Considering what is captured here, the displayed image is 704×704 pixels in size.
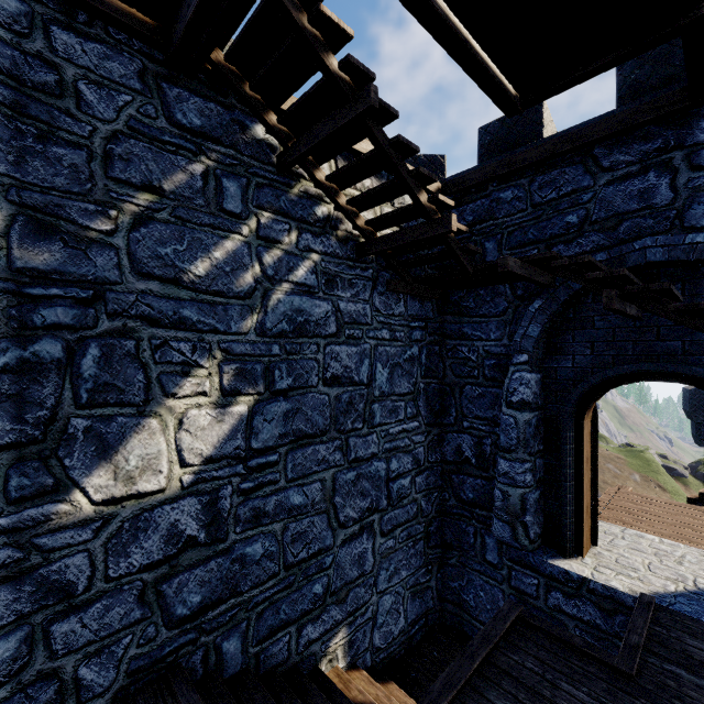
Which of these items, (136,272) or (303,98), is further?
(303,98)

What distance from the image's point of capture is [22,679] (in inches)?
103

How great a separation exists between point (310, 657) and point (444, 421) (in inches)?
152

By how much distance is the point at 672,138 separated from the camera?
4.16 m

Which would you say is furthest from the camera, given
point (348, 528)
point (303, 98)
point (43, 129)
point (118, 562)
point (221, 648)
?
point (348, 528)

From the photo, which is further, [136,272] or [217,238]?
[217,238]

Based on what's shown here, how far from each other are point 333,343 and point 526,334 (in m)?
2.91

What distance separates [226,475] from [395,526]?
123 inches

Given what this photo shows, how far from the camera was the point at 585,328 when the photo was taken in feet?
16.9

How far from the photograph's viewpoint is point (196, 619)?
349 centimetres

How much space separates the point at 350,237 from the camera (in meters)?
4.92

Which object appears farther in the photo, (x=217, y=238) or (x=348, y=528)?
(x=348, y=528)

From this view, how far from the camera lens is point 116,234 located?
303cm

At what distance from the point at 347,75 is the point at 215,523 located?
4450mm

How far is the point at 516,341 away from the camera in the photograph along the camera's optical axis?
5379 mm

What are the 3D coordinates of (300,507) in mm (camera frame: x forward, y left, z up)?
(4348, 632, -1922)

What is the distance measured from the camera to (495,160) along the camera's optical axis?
23.7 ft

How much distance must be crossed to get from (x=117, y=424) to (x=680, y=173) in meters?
6.55

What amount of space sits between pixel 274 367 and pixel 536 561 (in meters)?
4.83

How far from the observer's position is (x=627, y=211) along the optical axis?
4469 mm

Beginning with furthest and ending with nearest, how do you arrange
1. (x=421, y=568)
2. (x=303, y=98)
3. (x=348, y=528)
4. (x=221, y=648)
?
1. (x=421, y=568)
2. (x=348, y=528)
3. (x=221, y=648)
4. (x=303, y=98)

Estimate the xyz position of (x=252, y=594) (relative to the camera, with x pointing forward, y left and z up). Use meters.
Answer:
(3.90, 1.10, -2.69)

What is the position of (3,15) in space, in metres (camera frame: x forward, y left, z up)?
(2.53, 2.51, 2.42)
